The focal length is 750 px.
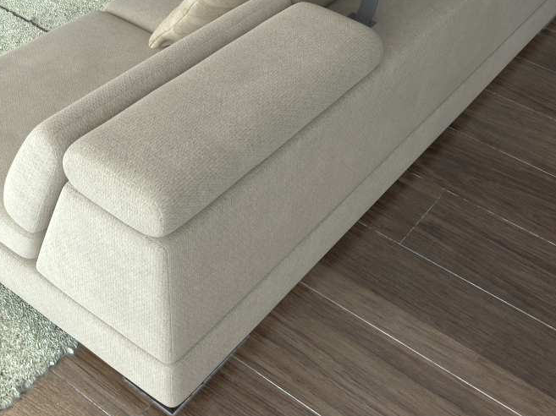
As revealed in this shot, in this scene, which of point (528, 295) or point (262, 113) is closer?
point (262, 113)

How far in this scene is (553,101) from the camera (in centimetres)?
275

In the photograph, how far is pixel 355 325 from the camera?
1.97m

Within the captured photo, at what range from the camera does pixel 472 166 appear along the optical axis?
2.45 metres

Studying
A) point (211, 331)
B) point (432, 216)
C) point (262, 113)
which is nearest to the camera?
point (262, 113)

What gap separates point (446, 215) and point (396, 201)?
0.16 m

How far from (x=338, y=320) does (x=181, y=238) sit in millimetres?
739

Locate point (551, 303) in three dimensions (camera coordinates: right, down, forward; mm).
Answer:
(751, 261, 2063)

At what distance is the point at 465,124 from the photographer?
8.58 ft

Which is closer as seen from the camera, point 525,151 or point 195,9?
point 195,9

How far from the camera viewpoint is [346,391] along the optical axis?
5.99 feet

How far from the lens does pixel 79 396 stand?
1772mm

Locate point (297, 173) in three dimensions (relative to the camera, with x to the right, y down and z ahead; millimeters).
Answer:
(43, -75, 1637)

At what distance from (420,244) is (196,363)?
2.70 feet

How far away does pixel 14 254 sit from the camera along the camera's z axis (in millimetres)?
1788

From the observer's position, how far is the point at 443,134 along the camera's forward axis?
101 inches

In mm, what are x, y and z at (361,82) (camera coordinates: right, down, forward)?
(196, -293, 1737)

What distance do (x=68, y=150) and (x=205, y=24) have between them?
75 cm

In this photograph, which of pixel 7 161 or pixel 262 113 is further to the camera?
pixel 7 161

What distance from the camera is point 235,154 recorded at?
1387mm

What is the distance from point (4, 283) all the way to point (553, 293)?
1462 mm

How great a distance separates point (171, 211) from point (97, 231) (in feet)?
0.70

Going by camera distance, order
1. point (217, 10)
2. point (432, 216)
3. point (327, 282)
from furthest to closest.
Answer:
point (432, 216), point (327, 282), point (217, 10)
